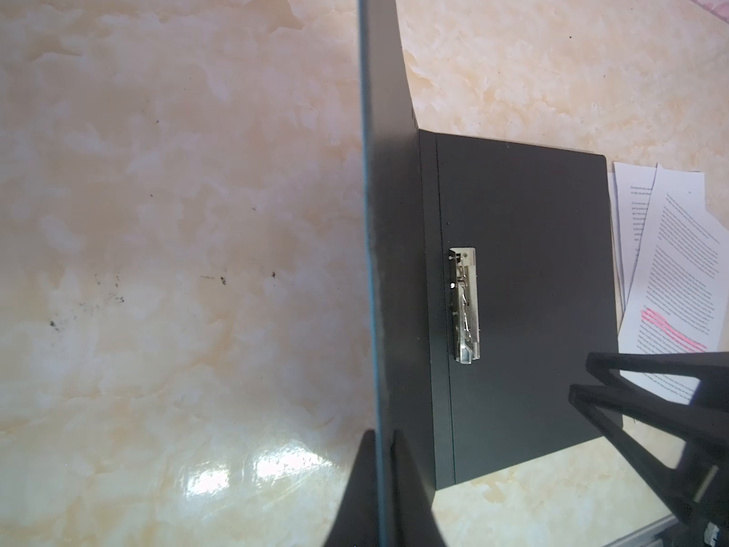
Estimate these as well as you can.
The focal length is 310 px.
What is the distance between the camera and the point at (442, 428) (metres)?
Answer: 0.271 m
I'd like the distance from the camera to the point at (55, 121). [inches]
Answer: 7.9 in
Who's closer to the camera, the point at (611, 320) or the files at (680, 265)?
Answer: the point at (611, 320)
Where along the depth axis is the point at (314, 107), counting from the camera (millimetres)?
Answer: 252 mm
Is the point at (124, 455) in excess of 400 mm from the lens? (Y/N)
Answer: N
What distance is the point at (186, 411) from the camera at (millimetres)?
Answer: 215 mm
